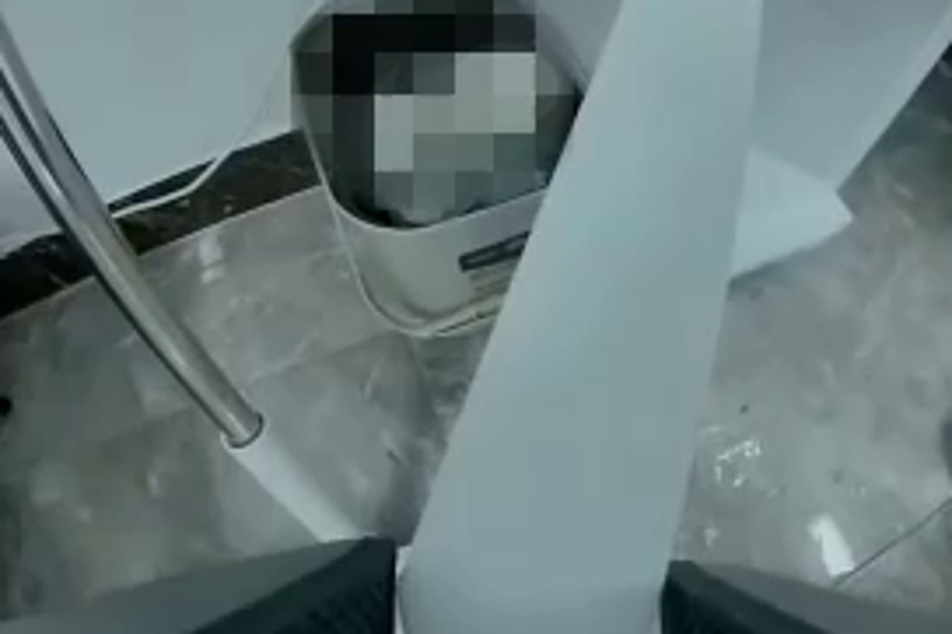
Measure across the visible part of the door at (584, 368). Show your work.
Actual size ~ 4.4 cm
Edges: (487, 346), (702, 395)
Apparent size = sqrt((702 - 487)**2 + (395 - 346)**2) = 221 px
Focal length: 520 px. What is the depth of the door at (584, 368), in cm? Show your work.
Distance = focal length * actual size / apparent size = 520 * 4.4 / 221 = 10.4 cm
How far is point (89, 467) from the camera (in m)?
0.456
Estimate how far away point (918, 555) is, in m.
0.435
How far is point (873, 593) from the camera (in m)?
0.423
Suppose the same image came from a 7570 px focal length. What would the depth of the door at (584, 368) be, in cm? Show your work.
Distance = focal length * actual size / apparent size = 7570 * 4.4 / 221 = 150.7 cm
